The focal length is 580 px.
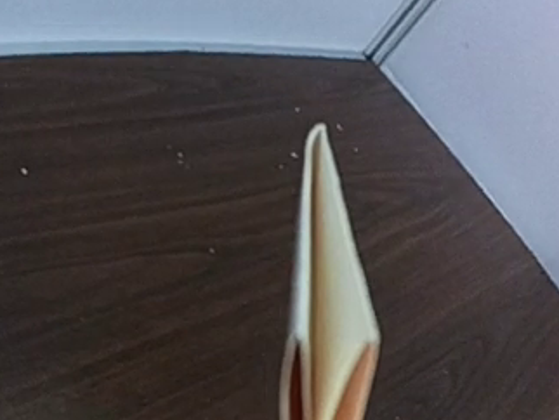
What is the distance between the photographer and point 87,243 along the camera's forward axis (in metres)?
0.39

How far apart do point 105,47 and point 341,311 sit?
1.711ft

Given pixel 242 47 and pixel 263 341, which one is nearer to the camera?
pixel 263 341

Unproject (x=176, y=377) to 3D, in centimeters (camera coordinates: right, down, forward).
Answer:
(-6.6, 10.6, 35.7)

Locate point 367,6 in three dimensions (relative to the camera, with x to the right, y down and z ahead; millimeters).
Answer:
(127, -301, 820)

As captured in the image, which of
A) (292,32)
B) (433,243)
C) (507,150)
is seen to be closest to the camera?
(433,243)

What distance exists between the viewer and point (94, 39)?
1.812ft

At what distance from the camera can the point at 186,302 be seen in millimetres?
402

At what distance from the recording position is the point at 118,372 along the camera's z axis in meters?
0.34

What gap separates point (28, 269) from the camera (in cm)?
34.9

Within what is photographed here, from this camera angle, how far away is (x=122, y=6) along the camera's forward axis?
0.55m

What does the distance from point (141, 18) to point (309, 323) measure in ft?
1.82

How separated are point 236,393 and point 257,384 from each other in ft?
0.06

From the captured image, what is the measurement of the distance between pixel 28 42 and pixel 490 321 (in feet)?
1.78

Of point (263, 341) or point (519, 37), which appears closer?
point (263, 341)

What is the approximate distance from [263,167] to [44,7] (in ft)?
0.84

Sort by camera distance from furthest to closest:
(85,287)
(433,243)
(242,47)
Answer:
(242,47), (433,243), (85,287)

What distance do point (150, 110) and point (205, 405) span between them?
0.28 metres

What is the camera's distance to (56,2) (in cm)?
49.5

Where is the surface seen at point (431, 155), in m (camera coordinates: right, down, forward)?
(0.205, -0.075, 0.773)

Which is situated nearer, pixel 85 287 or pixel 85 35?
pixel 85 287

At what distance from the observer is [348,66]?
812mm

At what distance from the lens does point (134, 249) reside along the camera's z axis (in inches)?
16.07
